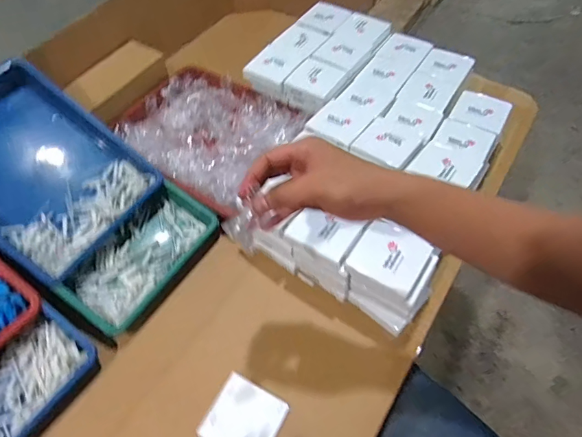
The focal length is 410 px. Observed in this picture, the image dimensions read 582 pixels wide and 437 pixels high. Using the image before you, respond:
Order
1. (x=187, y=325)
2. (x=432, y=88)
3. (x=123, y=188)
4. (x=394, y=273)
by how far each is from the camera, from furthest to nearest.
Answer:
(x=432, y=88)
(x=123, y=188)
(x=187, y=325)
(x=394, y=273)

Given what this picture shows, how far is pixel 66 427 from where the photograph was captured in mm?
520

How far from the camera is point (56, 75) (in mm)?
769

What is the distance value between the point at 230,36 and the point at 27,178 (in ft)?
2.362

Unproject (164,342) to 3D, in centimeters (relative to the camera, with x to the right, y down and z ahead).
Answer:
(-18.1, 17.7, 58.0)

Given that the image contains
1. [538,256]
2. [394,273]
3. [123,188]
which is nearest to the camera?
[538,256]

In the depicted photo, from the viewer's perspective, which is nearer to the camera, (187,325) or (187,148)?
(187,325)

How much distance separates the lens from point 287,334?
22.94 inches

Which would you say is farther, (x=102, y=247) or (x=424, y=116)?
(x=424, y=116)

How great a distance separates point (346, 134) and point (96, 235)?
42.2 centimetres

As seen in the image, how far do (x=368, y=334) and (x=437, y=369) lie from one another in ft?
2.952

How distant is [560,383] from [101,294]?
1.350 meters

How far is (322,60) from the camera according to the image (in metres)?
0.770

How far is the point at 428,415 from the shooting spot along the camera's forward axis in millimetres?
540

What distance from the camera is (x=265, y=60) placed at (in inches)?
30.52

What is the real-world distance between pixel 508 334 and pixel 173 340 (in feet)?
3.763

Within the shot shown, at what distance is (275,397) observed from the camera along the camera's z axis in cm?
52.8

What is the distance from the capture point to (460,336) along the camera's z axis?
1.354 meters

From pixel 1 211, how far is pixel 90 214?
0.123m

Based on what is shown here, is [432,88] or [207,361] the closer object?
[207,361]

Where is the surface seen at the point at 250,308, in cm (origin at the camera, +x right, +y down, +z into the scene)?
(-5.9, 13.0, 59.9)

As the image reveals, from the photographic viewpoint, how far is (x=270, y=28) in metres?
1.107

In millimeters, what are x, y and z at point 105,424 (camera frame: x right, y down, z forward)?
(-243, 270, 525)
